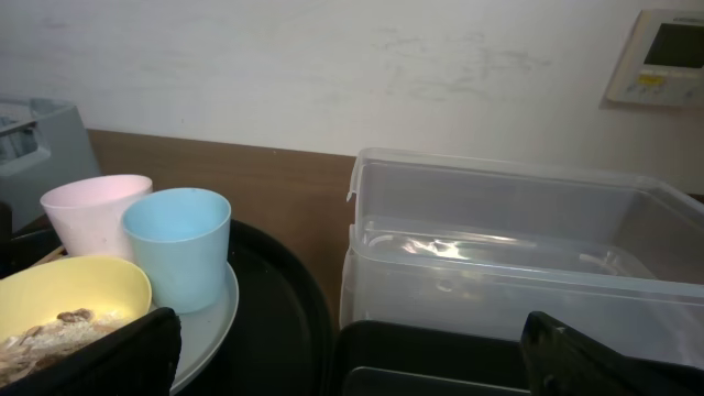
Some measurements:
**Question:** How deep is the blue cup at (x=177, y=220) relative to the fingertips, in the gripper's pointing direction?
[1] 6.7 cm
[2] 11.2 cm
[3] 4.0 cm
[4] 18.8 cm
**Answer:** 4

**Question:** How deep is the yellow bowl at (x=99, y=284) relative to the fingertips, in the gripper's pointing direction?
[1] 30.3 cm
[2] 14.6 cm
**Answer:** 2

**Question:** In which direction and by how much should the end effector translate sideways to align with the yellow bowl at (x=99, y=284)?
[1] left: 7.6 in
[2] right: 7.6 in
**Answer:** 1

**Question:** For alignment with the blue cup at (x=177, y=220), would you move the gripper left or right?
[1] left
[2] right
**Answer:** 1

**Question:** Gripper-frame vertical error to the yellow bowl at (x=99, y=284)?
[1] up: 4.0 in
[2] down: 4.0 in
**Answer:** 2

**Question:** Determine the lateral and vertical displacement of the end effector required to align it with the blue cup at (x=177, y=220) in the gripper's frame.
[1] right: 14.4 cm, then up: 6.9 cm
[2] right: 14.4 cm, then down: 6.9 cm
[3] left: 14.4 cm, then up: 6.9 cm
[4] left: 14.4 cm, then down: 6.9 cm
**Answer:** 4

